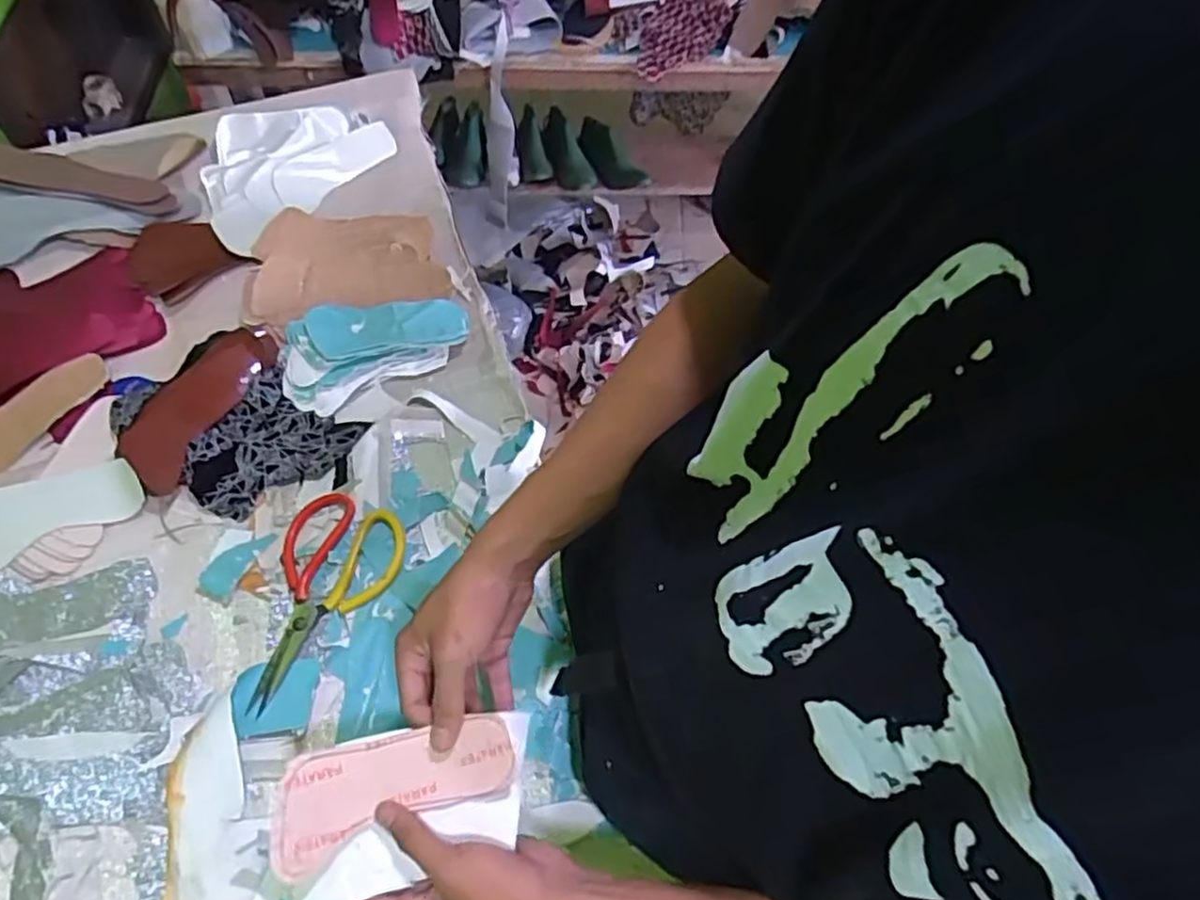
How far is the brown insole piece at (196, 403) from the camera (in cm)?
75.6
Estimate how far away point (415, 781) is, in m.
0.461
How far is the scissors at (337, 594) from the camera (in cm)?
68.3
